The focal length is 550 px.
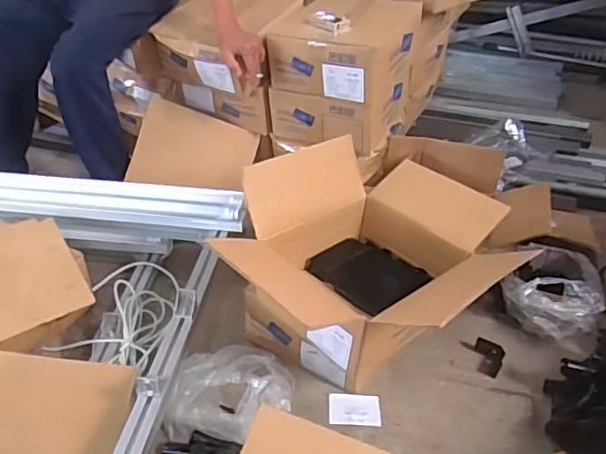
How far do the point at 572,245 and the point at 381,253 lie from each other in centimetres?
61.5

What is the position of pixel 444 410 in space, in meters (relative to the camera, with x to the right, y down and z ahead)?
(0.270, 0.350, 1.044)

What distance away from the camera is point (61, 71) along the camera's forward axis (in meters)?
1.27

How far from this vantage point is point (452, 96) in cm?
248.1

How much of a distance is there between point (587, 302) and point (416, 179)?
447mm

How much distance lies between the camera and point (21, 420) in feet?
2.90

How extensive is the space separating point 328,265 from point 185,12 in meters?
0.85

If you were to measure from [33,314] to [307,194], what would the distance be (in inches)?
22.62

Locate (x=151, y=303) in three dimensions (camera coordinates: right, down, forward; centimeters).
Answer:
(-33.6, 16.9, 121.6)

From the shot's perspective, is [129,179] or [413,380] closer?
[413,380]

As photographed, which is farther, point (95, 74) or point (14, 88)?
point (14, 88)

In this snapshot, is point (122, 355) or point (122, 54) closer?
point (122, 355)

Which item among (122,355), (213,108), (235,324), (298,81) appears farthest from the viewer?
(213,108)

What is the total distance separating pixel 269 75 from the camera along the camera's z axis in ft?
4.49

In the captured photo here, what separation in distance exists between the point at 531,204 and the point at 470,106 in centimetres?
130.0

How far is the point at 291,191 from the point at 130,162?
0.57 meters

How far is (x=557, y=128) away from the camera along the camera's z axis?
2.07 m

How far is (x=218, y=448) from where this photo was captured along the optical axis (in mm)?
934

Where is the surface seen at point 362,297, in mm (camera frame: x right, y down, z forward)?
(121, 145, 1117)

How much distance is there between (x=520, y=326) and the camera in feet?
4.05

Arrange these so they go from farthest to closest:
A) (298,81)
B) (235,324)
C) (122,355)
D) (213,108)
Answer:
(213,108), (298,81), (235,324), (122,355)

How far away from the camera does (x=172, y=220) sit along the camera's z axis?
1.34 m

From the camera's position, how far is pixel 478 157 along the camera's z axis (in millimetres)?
1436
